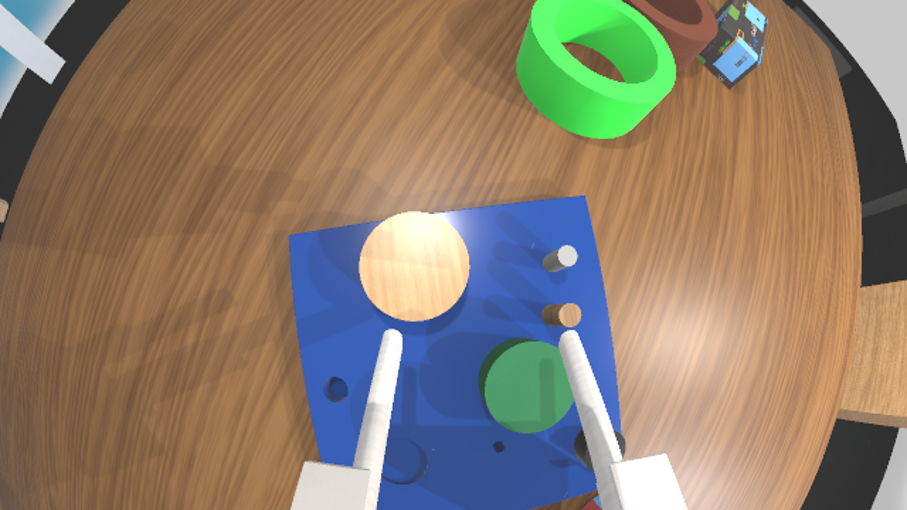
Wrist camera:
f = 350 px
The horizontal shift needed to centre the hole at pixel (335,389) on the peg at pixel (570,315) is 122 mm.
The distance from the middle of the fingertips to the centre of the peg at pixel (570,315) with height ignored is 47 mm.
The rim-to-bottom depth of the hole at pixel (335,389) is 13 mm.
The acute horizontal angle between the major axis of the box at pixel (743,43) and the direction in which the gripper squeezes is 52°.
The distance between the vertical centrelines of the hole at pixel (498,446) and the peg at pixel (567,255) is 104 mm.
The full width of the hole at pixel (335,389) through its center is 14 mm.
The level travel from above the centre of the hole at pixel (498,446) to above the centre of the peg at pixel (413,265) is 104 mm.
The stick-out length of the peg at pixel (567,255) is 24 mm.
